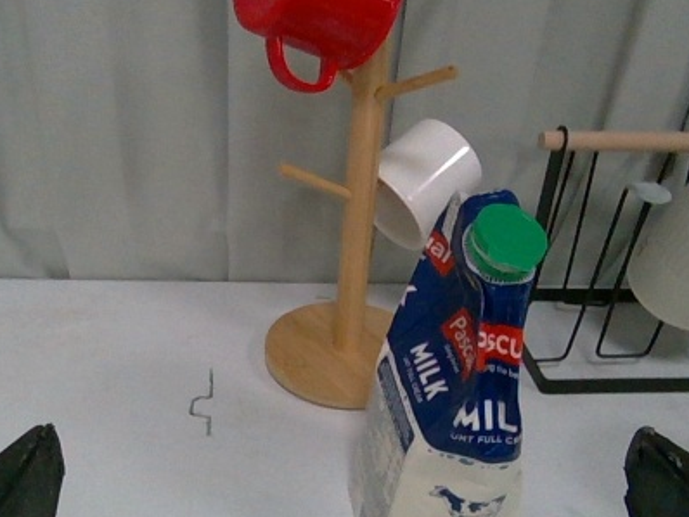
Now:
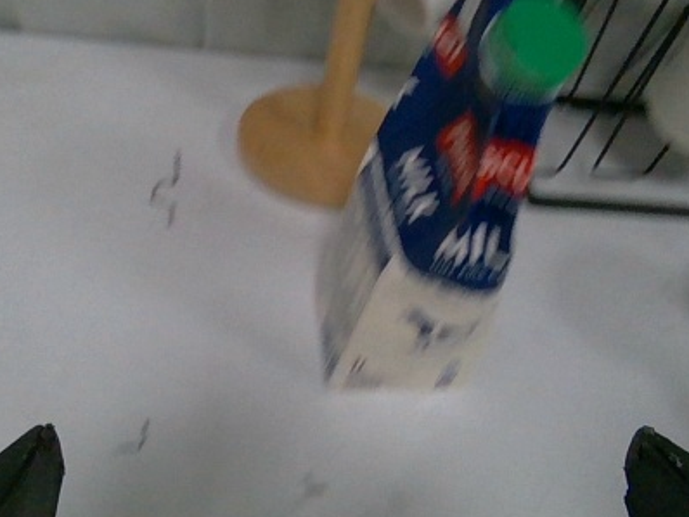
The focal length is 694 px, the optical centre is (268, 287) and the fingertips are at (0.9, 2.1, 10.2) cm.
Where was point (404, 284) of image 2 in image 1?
[429, 460]
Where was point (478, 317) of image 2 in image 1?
[505, 486]
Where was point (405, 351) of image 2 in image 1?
out of view
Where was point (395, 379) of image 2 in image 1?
out of view
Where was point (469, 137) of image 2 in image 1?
[467, 323]
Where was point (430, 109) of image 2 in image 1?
[432, 304]
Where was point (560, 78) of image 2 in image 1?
[530, 265]
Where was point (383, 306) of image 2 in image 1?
[413, 485]
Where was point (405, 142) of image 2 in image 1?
[414, 335]
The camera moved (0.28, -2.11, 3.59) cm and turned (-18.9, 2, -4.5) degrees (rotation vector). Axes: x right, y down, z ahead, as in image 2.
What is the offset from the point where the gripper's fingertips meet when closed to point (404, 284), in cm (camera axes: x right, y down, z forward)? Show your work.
Same point in image 1: (429, 460)
Lens distortion: small
With the camera's turn undone = (429, 460) rotated by (18.9, -2, 4.5) degrees = (395, 238)
Disparity in y = 238 - 284 = -46 px
Pixels from centre = 238 - 287 = -49 px
Depth = (focal length * move down - pixels from centre * move ahead) / disparity = (694 * (-2.11) - (-49) * 3.59) / (-46) = (-1464.34 - (-175.91)) / (-46) = -1288.43 / (-46) = 28.0 cm
Right of the camera = (x - centre x) * depth / focal length = (404 - 268) * 28.0 / 694 = 5.5 cm
Down from the camera = (y - centre y) * depth / focal length = (284 - 287) * 28.0 / 694 = -0.1 cm
Offset = (right, down, depth) - fingertips = (5.5, -0.1, 28.0) - (0.9, 2.1, 10.2) = (4.6, -2.2, 17.8) cm
Is that point where the fingertips would close? no
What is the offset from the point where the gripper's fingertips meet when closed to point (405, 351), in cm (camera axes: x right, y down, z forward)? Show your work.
Same point in image 1: out of view, so can't triangulate
Estimated depth: about 32.8 cm
Right of the camera = (x - centre x) * depth / focal length = (405 - 268) * 32.8 / 694 = 6.5 cm
Down from the camera = (y - centre y) * depth / focal length = (351 - 287) * 32.8 / 694 = 3.0 cm
Offset = (right, down, depth) - fingertips = (6.5, 3.0, 32.8) - (0.9, 2.1, 10.2) = (5.6, 0.9, 22.6) cm
Is that point where the fingertips would close? no
